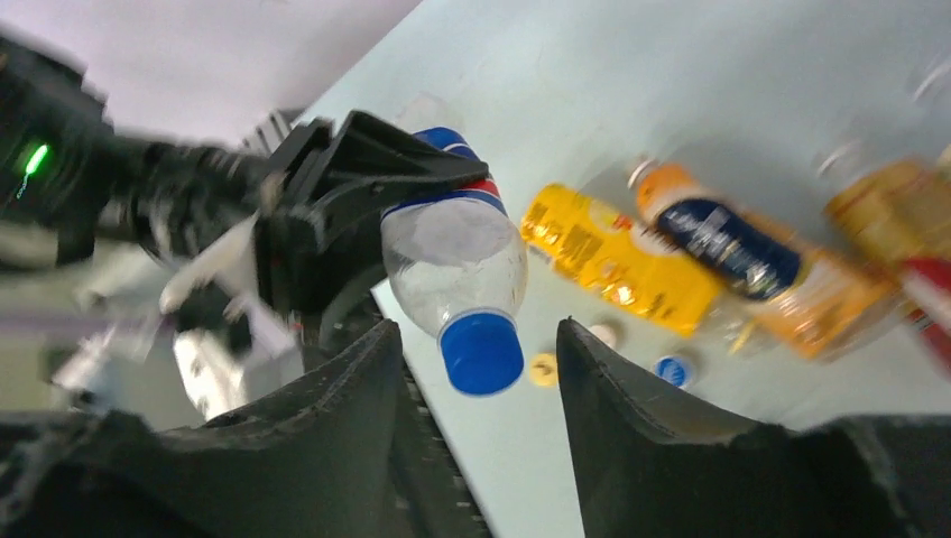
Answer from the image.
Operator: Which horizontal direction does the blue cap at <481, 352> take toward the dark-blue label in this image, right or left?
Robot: right
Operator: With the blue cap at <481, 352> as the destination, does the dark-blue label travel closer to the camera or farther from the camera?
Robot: closer
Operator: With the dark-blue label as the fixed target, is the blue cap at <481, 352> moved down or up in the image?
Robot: up
